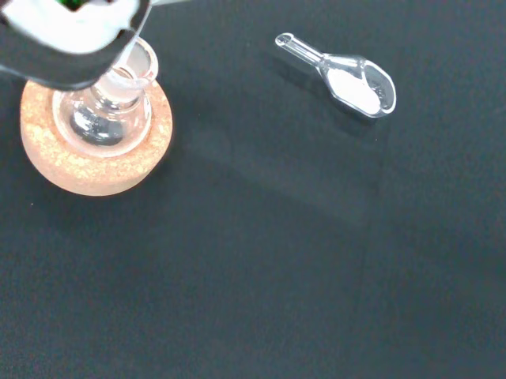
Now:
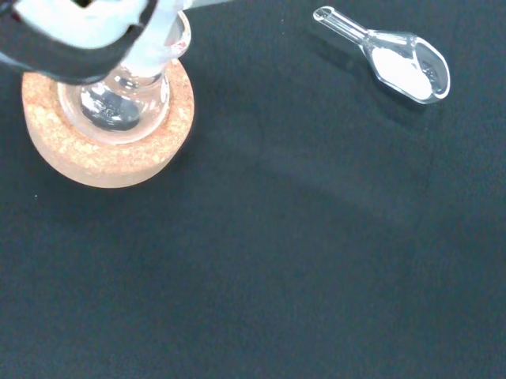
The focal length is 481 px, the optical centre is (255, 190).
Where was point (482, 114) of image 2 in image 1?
[425, 126]
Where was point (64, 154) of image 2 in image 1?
[59, 166]
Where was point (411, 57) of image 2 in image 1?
[361, 77]
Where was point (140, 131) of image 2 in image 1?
[125, 146]
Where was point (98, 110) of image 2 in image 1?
[88, 129]
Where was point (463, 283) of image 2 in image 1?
[410, 274]
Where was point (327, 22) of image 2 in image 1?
[288, 47]
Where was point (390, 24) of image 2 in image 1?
[343, 48]
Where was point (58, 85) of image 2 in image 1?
[53, 105]
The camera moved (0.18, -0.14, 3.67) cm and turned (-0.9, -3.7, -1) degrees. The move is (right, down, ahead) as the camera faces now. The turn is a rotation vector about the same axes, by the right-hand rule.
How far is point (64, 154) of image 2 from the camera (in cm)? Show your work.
Match in image 1: (59, 166)
Lens distortion: small
Without the rotation = (59, 166) rotated by (0.9, 3.7, 1) degrees = (95, 156)
Disparity in x = 95 − 64 = 31 px
Pixels from centre = 95 − 255 = -160 px
Depth = (focal length × move right − pixels from centre × move ahead) ÷ disparity = (481 × 0.18 − (-160) × 3.67) ÷ 31 = (86.58 − (-587.2)) ÷ 31 = 673.78 ÷ 31 = 21.7 cm
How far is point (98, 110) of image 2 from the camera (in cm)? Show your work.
Match in image 1: (88, 129)
Lens distortion: small
Without the rotation = (88, 129) rotated by (0.9, 3.7, 1) degrees = (123, 120)
Disparity in x = 123 − 98 = 25 px
Pixels from centre = 123 − 255 = -132 px
Depth = (focal length × move right − pixels from centre × move ahead) ÷ disparity = (481 × 0.18 − (-132) × 3.67) ÷ 25 = (86.58 − (-484.44)) ÷ 25 = 571.02 ÷ 25 = 22.8 cm
